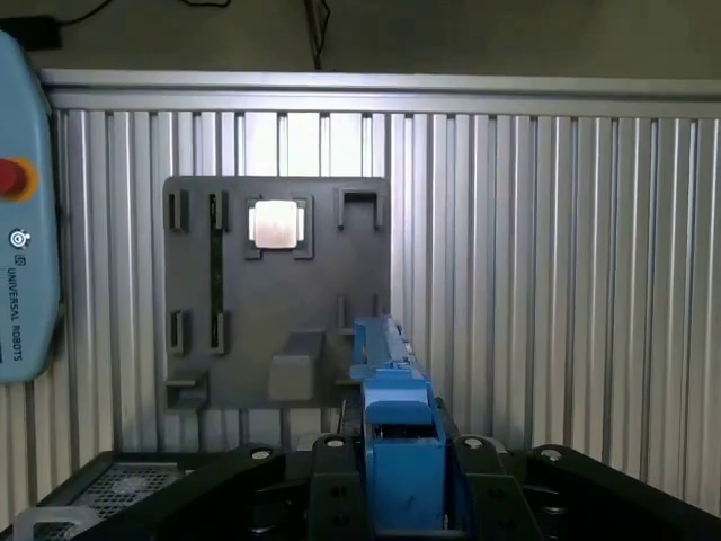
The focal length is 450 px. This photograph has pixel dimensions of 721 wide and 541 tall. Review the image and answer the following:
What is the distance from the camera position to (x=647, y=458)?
17.19 inches

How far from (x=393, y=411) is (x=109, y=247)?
0.383 metres

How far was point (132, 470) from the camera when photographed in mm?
394

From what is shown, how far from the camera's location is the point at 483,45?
1.230 metres

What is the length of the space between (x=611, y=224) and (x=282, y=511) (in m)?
0.436

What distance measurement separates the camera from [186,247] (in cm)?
40.5

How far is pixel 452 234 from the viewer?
42.3 centimetres

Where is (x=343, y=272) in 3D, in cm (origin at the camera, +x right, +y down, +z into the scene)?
(-1.6, -0.3, 41.4)

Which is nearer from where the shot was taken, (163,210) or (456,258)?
(163,210)

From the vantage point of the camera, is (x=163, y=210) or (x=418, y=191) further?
(x=418, y=191)

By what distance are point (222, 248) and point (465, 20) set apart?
1.147 m

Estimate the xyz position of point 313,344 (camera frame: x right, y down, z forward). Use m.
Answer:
(-0.036, 0.054, 0.347)

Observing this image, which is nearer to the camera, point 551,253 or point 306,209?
point 306,209

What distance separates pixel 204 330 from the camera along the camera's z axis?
16.11 inches

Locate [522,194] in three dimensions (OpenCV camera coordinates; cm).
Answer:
(15.5, -7.8, 42.2)

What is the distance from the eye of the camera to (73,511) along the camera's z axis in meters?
0.286

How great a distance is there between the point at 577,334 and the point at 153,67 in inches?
49.70

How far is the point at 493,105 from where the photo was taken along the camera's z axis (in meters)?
0.418

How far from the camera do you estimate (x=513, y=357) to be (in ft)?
1.409

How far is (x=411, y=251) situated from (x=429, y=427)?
309 millimetres

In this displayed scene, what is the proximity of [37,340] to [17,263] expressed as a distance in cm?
6.7
